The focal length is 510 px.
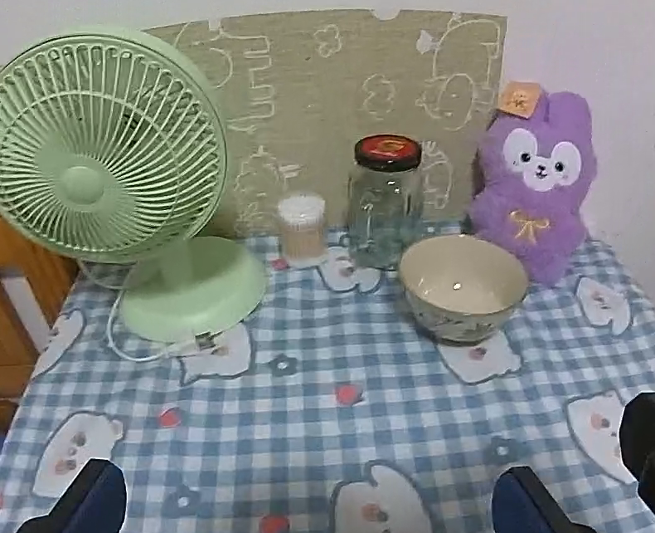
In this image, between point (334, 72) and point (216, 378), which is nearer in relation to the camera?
point (216, 378)

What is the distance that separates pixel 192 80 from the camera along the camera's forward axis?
13.17 inches

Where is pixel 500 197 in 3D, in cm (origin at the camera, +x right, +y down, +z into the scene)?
(19.2, -8.0, 54.5)

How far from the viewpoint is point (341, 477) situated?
1.225 feet

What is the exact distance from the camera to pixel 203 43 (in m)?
0.506

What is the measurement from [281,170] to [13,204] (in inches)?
12.73

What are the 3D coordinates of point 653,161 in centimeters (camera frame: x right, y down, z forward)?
(46.6, -16.3, 61.4)

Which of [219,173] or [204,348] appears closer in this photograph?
[219,173]

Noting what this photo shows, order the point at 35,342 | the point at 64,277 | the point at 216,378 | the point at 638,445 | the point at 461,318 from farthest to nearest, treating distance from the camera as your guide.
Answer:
the point at 35,342 > the point at 64,277 > the point at 216,378 > the point at 461,318 > the point at 638,445

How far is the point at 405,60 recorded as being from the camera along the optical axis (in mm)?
535

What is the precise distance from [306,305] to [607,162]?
1.489 feet

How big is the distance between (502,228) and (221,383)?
1.121 feet

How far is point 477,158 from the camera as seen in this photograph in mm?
609

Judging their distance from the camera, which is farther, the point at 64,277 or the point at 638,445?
the point at 64,277

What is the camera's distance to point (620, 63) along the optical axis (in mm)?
533

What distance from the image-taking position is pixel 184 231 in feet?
1.399

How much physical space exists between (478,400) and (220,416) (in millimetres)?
230

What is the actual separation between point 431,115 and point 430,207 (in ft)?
0.411

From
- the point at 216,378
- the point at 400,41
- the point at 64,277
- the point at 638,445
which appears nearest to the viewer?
the point at 638,445

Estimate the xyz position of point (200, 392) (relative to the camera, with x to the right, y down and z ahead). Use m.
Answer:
(-0.117, 0.114, 0.447)

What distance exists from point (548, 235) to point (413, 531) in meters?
0.353

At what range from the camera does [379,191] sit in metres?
0.526

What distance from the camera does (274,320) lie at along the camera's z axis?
1.716ft
